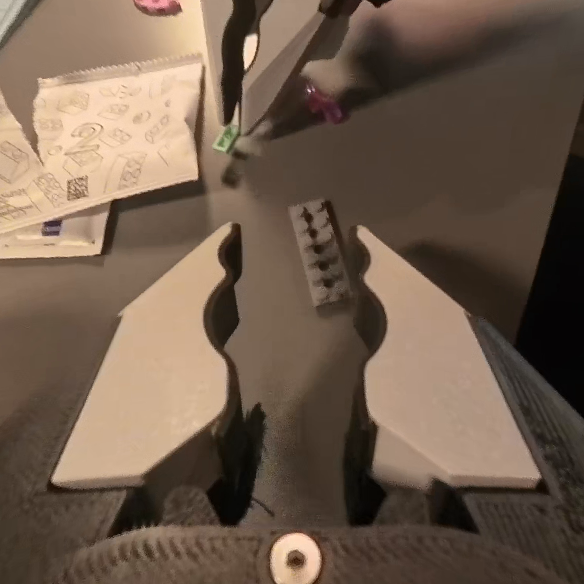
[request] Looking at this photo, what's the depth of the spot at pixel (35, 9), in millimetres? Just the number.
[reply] 271
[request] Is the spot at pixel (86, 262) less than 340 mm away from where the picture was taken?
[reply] yes
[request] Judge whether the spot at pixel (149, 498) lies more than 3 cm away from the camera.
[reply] yes
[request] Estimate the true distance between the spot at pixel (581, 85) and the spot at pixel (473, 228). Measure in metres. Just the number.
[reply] 0.098
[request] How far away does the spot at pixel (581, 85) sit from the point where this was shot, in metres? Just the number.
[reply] 0.196
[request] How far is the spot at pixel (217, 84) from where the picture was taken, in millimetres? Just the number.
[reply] 186
